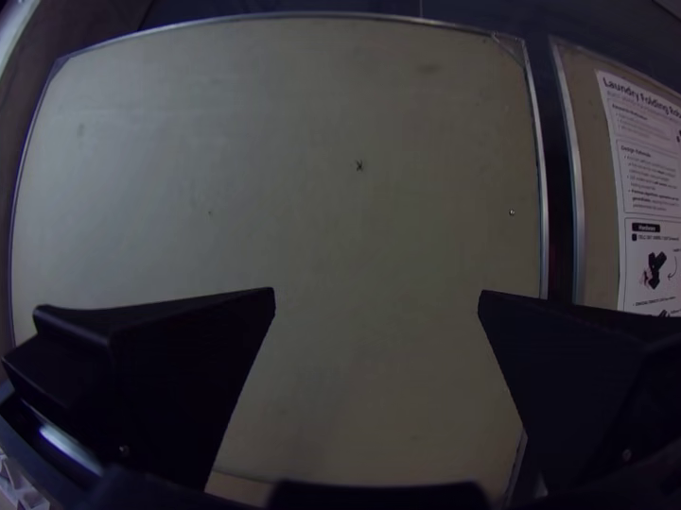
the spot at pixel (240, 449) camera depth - 58 centimetres
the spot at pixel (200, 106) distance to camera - 63 centimetres
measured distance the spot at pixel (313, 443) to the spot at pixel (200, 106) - 75 centimetres
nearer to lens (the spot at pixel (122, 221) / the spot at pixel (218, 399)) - The spot at pixel (218, 399)
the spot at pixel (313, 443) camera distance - 57 centimetres
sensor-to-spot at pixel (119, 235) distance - 62 centimetres
